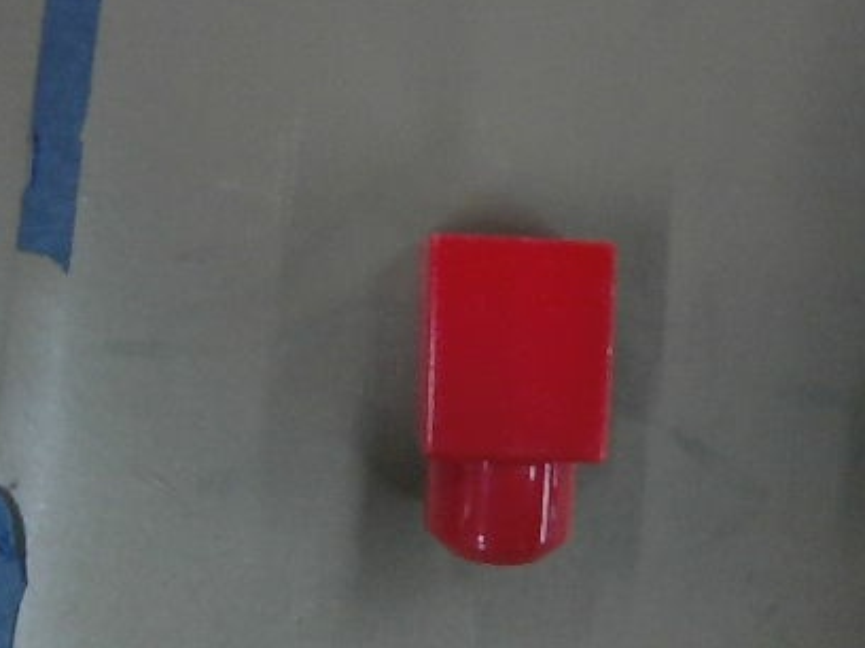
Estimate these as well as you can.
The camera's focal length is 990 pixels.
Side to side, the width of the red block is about 3 cm.
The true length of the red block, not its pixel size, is 6 cm.
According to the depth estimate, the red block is 16 cm from the camera.
